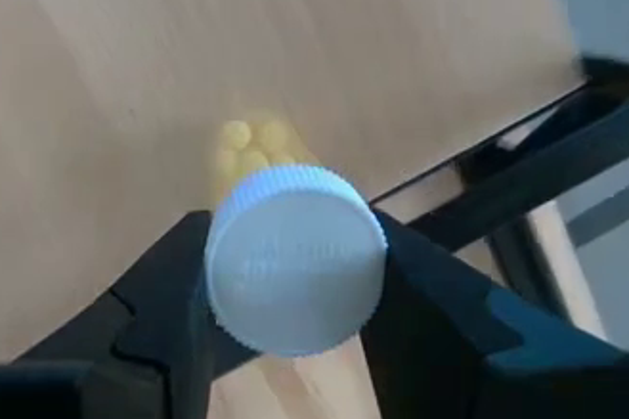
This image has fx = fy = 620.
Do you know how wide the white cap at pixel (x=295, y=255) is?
Just about 2.5 centimetres.
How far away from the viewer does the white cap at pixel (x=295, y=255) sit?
The camera is 8.6 centimetres from the white cap at pixel (x=295, y=255).
